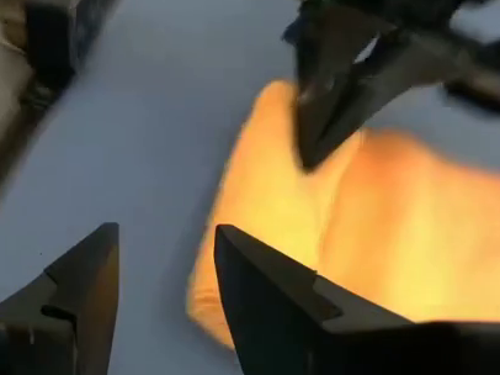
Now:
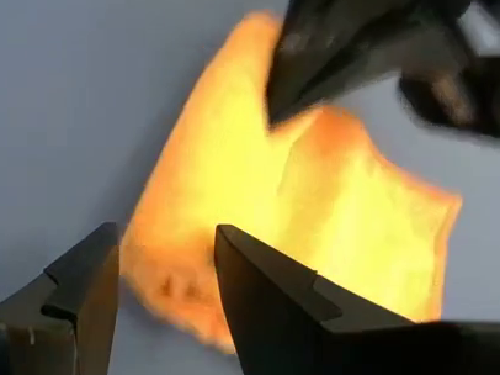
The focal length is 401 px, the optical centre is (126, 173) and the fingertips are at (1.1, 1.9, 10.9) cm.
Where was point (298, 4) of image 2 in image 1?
[302, 63]
